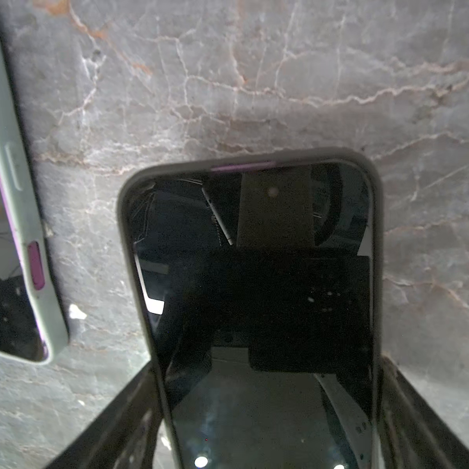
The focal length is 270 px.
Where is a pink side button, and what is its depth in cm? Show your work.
Pixel: (35, 256)
Edges: (32, 242), (40, 289)
Span in pixels = √((40 − 32)² + (289 − 242)²) = 48 px
Actual span ≈ 2.1 cm
Distance = focal length × actual span / span in pixels = 270 × 2.1 / 48 = 11.8 cm
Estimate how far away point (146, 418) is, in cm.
7.4
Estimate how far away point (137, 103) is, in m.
0.095
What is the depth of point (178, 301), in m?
0.090
